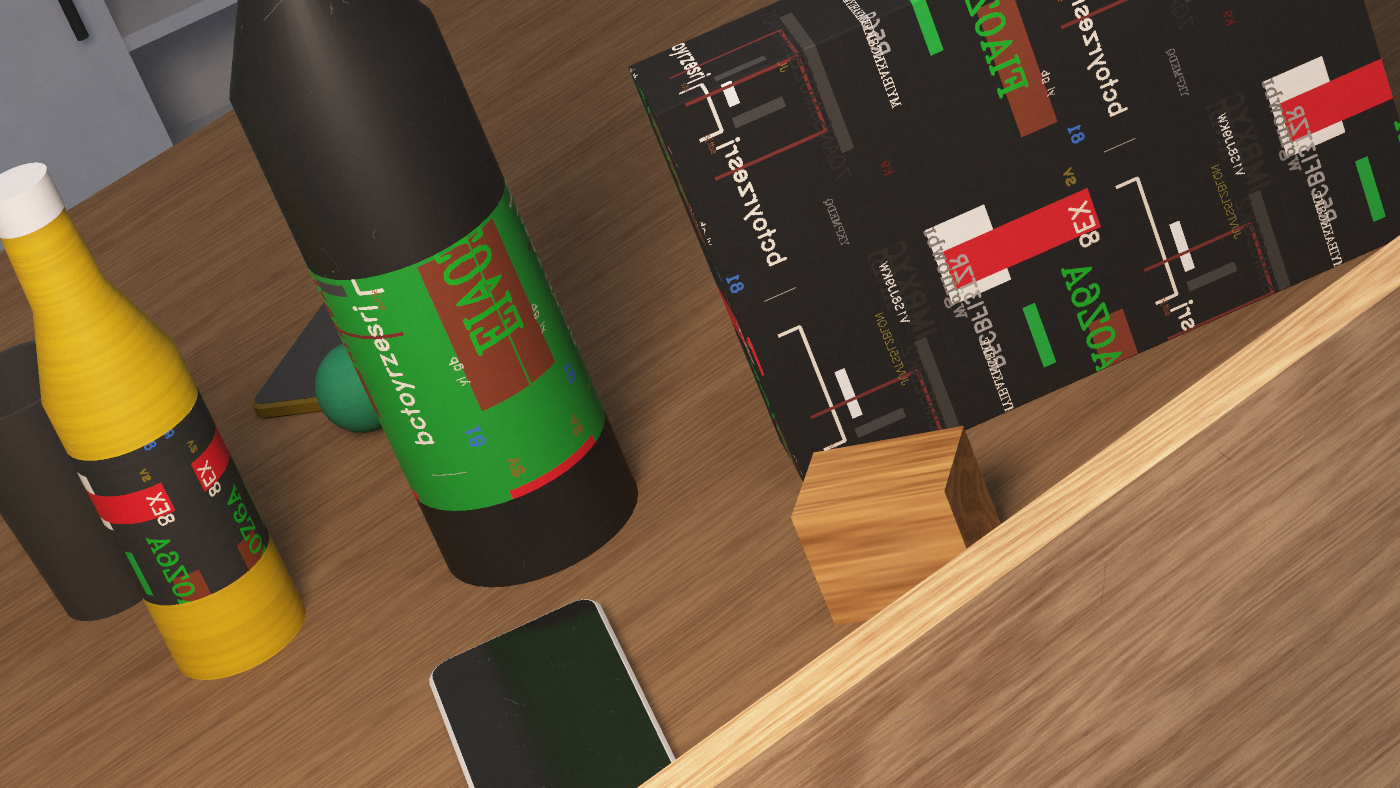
which one closer to camera, the surface at column 1382, row 582 or the bottle at column 146, row 448? The surface at column 1382, row 582
how far away is the block at column 889, row 517 from the camera in this shot
(Unit: m) 1.42 metres
the depth at the surface at column 246, row 173? (Unit: m) 2.04 metres
